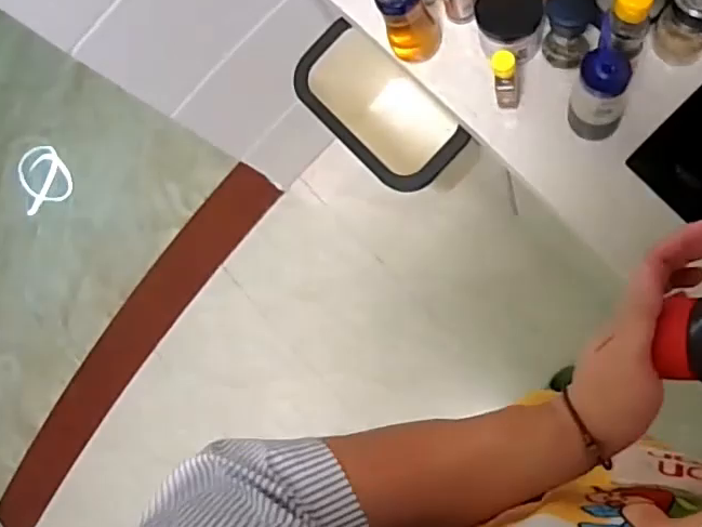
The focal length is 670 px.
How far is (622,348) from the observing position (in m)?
0.36

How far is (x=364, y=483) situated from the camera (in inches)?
15.65

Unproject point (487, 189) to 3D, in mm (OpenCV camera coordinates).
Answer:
(285, -155, 1384)

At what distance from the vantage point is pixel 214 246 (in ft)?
5.97

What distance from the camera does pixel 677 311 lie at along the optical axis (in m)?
0.36

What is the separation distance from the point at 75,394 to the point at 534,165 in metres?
1.71

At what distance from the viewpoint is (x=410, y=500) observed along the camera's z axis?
39.0cm

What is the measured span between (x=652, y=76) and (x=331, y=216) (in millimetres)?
1053

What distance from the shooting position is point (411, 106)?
1.09 metres

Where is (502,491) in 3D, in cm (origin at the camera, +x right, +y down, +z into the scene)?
(8.8, 14.0, 38.6)

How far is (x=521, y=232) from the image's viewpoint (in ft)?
4.36

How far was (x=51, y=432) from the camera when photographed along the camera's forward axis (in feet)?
6.64

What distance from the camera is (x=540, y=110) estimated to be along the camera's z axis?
2.430 feet

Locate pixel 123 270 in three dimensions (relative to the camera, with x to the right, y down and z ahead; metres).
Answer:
(-0.679, 0.011, 1.892)
